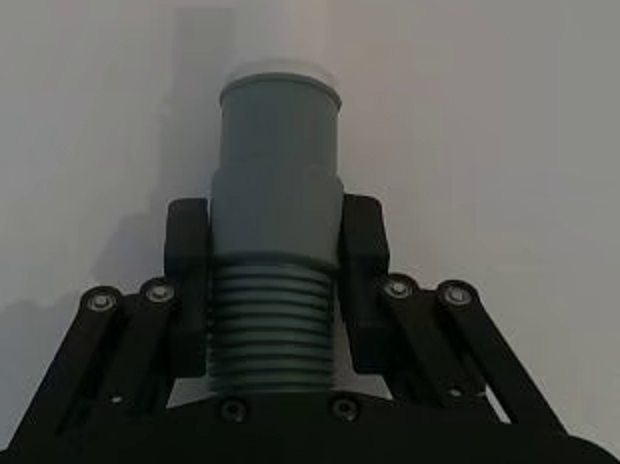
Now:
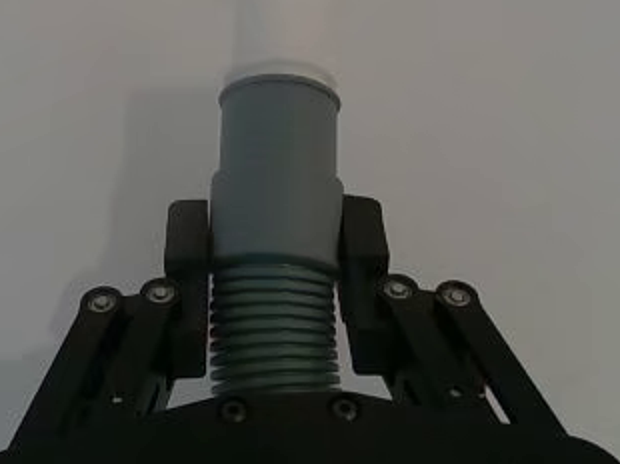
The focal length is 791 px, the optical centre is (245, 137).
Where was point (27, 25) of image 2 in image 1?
out of view
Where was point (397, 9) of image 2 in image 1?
out of view
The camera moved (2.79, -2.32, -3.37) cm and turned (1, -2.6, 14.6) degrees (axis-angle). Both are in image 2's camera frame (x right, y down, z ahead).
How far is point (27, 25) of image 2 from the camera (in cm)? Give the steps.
Match in image 1: out of view, so can't triangulate
Estimated depth ≈ 24.9 cm
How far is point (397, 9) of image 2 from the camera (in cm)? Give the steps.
Match in image 1: out of view, so can't triangulate
Estimated depth ≈ 23.2 cm
